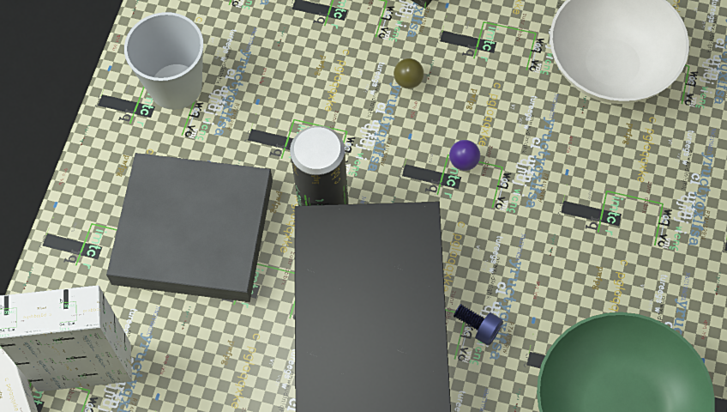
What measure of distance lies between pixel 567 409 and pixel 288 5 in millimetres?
554

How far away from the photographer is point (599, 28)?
58.54 inches

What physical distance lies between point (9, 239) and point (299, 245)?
88.2cm

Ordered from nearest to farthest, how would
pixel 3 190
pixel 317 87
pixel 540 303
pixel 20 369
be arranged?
pixel 20 369 < pixel 540 303 < pixel 317 87 < pixel 3 190

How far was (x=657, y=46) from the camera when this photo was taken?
146.8 centimetres

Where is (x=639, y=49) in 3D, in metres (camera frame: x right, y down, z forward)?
(0.306, -0.173, 1.478)

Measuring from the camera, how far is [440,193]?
1.415 metres

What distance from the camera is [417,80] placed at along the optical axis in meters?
1.446

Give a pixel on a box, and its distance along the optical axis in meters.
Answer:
(190, 227), 1.371 meters

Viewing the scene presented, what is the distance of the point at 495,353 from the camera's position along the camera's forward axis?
1.341 m

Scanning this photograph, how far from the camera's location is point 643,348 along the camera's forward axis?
1.326 metres

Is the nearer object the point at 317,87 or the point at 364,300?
the point at 364,300

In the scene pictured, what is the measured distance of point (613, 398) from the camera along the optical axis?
4.313ft

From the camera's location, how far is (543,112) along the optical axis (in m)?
1.453

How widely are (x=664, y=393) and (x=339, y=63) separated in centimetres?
49.9

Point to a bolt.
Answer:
(480, 324)

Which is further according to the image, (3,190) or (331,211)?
(3,190)

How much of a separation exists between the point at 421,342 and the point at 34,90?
1.116 meters

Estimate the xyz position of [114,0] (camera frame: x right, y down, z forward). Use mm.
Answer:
(-418, -345, 2243)
